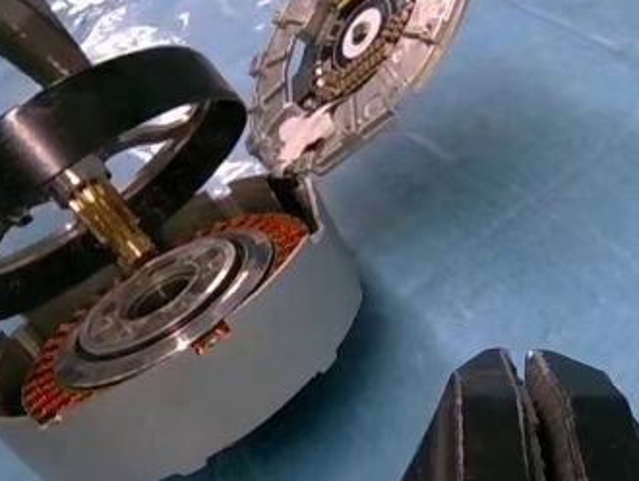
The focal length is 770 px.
(1) How far is it from the motor housing near (177, 361) over to the spoked rotor near (62, 175)? (in centimetres)
Solution: 5cm
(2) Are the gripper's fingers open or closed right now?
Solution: The gripper looks closed, with its two fingers nearly touching.
(3) Work out which of the spot at (80, 268) and the spoked rotor near (62, 175) is closer to the camera.
Solution: the spoked rotor near (62, 175)
(4) Say how far the spot at (295, 101) is from the spot at (521, 404). (in centimetres)
Solution: 16cm
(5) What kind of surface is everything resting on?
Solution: The things are on a smooth blue surface.
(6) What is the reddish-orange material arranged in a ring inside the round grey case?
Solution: Copper wire windings
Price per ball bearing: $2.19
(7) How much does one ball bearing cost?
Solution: One ball bearing costs $2.19.
(8) 10cm: is the spot at (601, 342) farther than that from the camera? Reply YES or NO.
Solution: YES
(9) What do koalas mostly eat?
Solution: Koalas mostly eat eucalyptus leaves.
